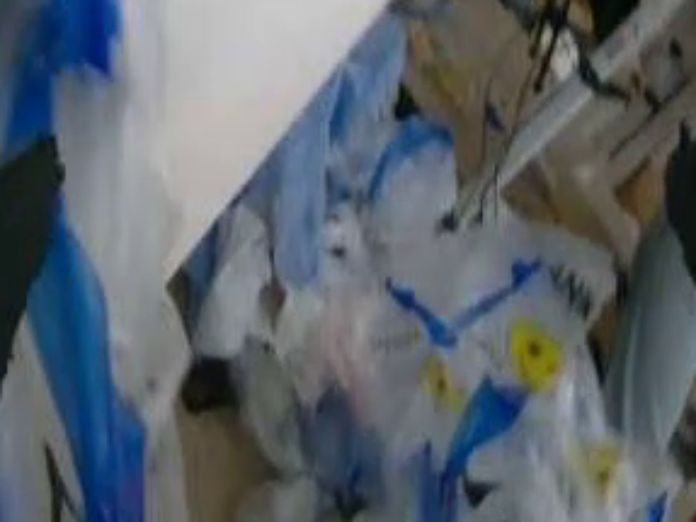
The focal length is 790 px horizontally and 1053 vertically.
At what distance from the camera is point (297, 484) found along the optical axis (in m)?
0.965

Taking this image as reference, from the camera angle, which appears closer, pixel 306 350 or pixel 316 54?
pixel 316 54

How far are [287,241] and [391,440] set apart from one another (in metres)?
0.225

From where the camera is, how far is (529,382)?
100.9cm

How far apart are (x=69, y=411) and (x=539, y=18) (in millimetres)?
3382

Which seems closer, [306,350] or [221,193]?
[221,193]

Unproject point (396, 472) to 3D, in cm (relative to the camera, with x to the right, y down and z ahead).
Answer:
(5.5, 17.9, 92.5)

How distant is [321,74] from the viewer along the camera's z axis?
0.789 metres

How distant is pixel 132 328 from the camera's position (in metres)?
0.322

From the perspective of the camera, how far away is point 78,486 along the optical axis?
0.985ft

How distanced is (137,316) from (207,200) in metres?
0.507

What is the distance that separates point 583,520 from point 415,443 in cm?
22.8

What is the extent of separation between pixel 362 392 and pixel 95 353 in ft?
2.397

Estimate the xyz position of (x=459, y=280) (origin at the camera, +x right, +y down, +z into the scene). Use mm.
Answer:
(144, 16, 1031)

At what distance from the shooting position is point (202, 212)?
0.849 m

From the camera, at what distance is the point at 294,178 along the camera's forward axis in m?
1.004

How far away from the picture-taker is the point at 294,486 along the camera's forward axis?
0.961 metres

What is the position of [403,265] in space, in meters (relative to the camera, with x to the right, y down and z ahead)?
(0.075, 0.003, 1.072)

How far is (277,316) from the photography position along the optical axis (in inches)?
40.84

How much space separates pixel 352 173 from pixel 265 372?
0.266 meters
